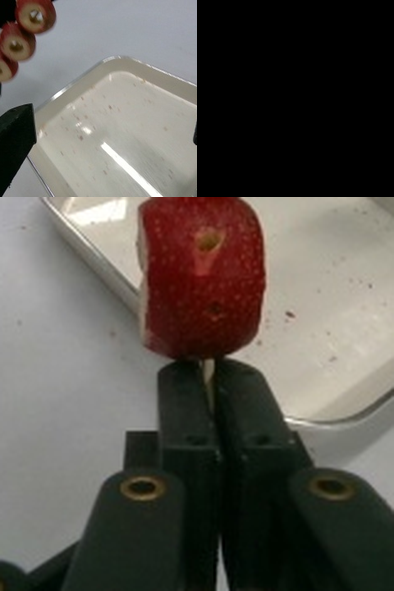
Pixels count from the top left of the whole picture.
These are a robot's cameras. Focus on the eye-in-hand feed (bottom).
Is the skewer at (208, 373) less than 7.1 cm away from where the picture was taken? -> no
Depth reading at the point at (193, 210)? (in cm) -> roughly 7.7 cm
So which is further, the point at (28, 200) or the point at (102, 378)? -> the point at (28, 200)
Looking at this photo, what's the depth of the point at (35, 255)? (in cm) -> roughly 19.0 cm
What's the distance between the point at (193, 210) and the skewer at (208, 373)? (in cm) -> roughly 2.6 cm
